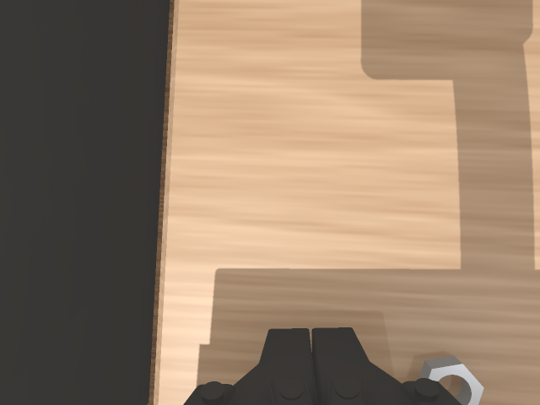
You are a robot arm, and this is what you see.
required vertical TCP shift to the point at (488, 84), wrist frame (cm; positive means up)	+6
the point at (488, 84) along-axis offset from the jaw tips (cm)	3
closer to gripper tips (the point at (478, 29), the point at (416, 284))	point at (416, 284)
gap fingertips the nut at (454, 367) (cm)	3
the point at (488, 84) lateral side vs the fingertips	right
